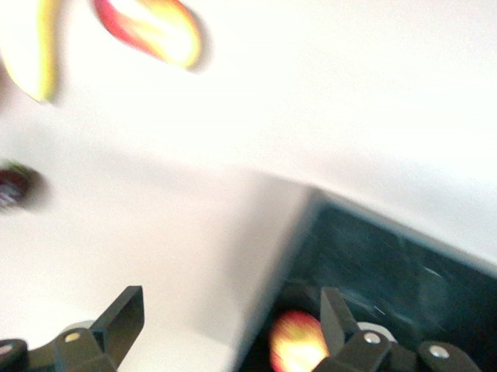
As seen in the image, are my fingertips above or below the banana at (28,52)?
below
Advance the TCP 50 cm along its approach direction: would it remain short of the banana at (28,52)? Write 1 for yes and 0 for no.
0
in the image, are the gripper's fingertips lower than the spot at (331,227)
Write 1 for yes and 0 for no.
1
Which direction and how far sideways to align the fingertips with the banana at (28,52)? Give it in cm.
25.6 to the left
